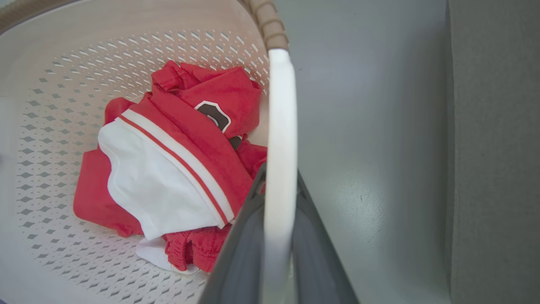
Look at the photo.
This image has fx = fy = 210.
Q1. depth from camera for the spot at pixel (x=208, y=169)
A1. 171 mm

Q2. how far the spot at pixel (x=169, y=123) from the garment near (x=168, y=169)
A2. 41 mm

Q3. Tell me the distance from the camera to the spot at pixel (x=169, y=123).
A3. 178 mm

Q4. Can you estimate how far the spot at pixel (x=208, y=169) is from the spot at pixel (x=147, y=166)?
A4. 51 mm

